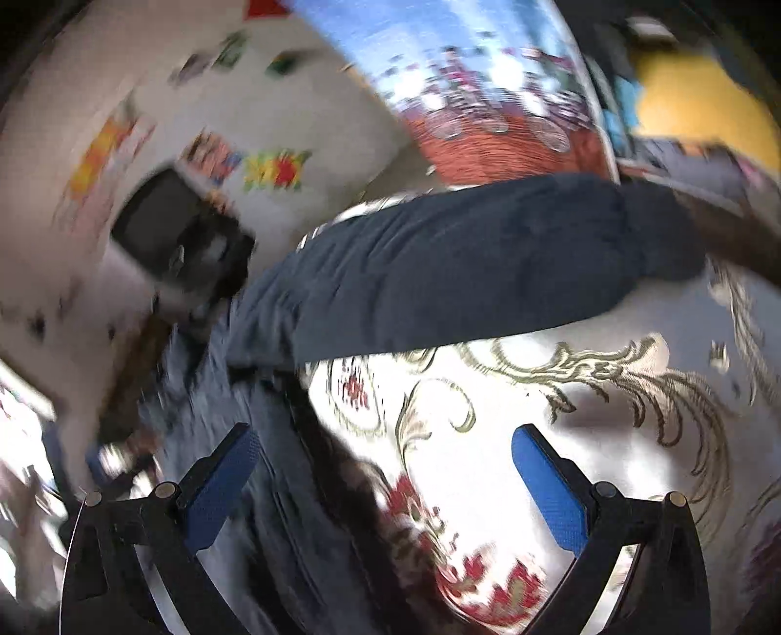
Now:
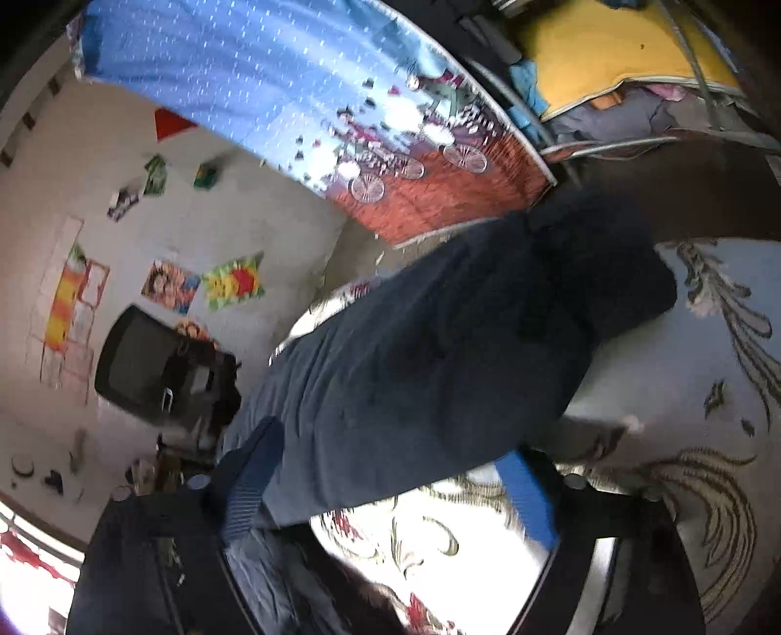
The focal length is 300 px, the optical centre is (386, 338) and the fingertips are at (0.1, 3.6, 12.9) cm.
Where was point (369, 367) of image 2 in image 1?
[461, 231]
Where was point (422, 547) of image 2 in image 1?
[435, 419]
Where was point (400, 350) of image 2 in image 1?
[495, 225]
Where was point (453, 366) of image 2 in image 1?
[539, 248]
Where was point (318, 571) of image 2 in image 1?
[304, 434]
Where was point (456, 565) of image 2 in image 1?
[465, 443]
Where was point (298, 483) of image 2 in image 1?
[348, 320]
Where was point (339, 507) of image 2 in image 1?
[380, 352]
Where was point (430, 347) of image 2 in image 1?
[521, 231]
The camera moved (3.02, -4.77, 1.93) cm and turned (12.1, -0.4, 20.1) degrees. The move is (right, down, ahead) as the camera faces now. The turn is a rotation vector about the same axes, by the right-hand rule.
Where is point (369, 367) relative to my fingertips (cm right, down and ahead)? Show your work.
Same point in image 1: (461, 231)
Lens distortion: too large to triangulate
Estimated depth ≈ 14.1 cm
Right of the camera = (x − centre x) × depth ÷ focal length = (369 − 386) × 14.1 ÷ 300 = -0.8 cm
Down from the camera = (y − centre y) × depth ÷ focal length = (367 − 338) × 14.1 ÷ 300 = 1.4 cm
From the fingertips = (right, down, depth) − fingertips = (-0.8, 1.4, 14.1) − (0.1, 3.6, 12.9) = (-0.9, -2.2, 1.2) cm
Would the fingertips close on that exact spot? no
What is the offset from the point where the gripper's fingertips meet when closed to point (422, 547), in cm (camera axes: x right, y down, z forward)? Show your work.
Same point in image 1: (435, 419)
Lens distortion: too large to triangulate
Estimated depth ≈ 13.2 cm
Right of the camera ≈ 1.9 cm
Down from the camera ≈ 11.2 cm
From the fingertips = (right, down, depth) − fingertips = (1.9, 11.2, 13.2) − (0.1, 3.6, 12.9) = (1.8, 7.6, 0.3) cm
Would the fingertips close on that exact spot? no
